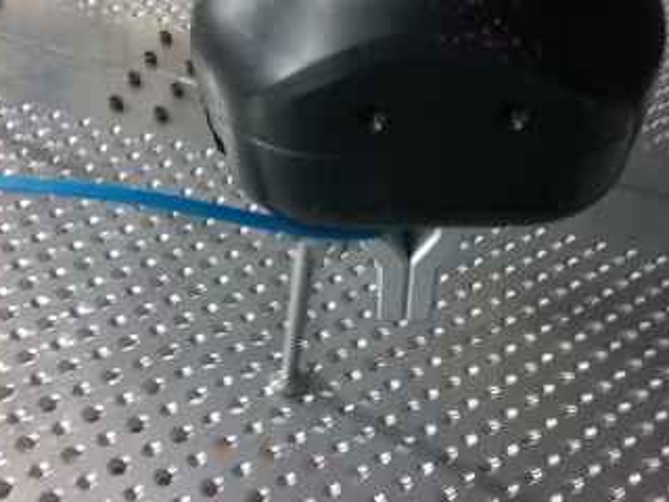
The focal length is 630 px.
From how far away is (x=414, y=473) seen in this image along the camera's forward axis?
28.4 cm

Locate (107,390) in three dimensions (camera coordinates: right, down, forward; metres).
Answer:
(-0.103, 0.063, 0.292)

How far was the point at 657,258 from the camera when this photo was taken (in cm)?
40.5

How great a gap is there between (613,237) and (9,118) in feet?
1.29

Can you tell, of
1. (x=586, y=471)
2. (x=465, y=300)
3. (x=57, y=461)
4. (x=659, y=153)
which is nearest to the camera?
(x=57, y=461)

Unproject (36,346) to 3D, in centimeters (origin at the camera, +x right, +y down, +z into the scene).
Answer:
(-14.0, 4.5, 30.3)

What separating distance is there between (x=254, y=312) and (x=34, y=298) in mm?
108

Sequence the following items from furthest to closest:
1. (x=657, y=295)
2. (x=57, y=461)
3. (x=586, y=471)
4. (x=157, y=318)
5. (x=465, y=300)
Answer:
(x=657, y=295) > (x=465, y=300) > (x=157, y=318) > (x=586, y=471) > (x=57, y=461)

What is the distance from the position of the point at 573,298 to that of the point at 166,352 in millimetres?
232

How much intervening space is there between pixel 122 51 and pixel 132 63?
0.058 feet

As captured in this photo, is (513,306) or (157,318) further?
(513,306)

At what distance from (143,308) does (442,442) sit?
0.16 m

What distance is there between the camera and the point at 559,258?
0.39 m

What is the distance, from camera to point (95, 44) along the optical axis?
1.564 ft

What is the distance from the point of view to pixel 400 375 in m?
0.32

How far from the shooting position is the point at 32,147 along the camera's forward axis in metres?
0.39

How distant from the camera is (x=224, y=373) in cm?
30.6

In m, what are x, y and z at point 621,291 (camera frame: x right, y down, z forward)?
(0.174, 0.025, 0.379)

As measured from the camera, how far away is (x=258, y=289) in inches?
13.57

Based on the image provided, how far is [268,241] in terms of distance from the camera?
1.208ft

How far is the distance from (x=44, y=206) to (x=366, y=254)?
0.600 ft

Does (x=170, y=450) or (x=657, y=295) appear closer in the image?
(x=170, y=450)

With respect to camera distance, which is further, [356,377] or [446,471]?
[356,377]
